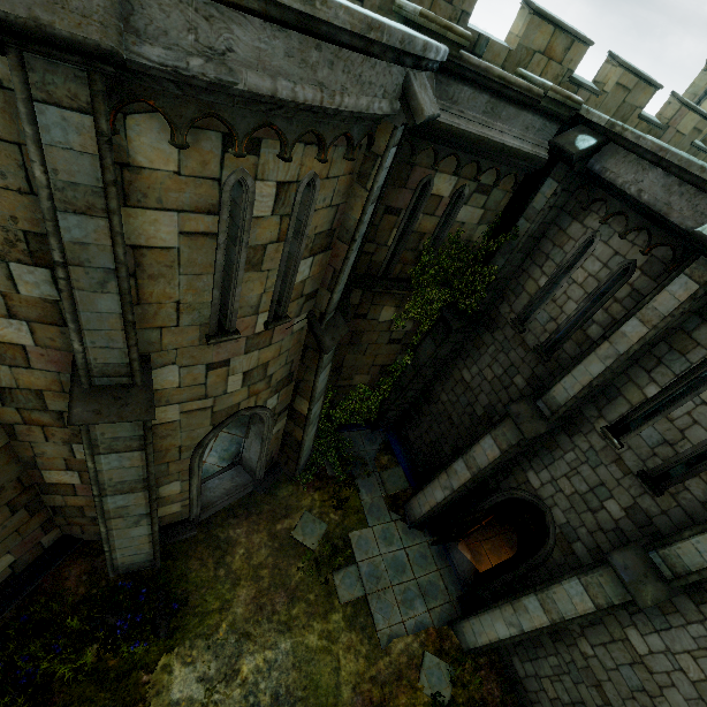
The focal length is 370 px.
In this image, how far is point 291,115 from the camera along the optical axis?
3.95m

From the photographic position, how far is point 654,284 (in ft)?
21.5

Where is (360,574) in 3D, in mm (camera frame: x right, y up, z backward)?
(200, -5927, -9792)

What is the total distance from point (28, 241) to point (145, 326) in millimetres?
1525

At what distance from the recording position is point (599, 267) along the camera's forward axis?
7402mm

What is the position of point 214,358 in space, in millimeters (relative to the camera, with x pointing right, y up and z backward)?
(-2292, -91, -6114)

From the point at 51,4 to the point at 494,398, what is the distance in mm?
9836

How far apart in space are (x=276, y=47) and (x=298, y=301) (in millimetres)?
3846

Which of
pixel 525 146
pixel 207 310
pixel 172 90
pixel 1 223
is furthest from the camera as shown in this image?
pixel 525 146

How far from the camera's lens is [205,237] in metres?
4.51

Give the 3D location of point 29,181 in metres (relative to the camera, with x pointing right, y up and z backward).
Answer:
(-3.02, 1.60, -3.49)

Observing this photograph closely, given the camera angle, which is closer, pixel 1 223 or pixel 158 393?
pixel 1 223

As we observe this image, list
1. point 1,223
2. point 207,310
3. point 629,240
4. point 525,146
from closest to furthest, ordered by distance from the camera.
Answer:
point 1,223, point 207,310, point 629,240, point 525,146

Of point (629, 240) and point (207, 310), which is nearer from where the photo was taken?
point (207, 310)

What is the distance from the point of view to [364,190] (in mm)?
5771

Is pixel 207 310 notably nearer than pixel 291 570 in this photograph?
Yes

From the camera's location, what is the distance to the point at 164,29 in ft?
9.39

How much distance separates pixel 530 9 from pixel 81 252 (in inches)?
461

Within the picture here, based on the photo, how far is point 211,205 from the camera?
4.26 meters

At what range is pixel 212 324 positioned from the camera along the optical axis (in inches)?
217

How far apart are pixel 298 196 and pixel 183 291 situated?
77.7 inches

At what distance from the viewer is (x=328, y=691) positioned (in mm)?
8003

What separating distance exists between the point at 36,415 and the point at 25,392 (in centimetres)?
53
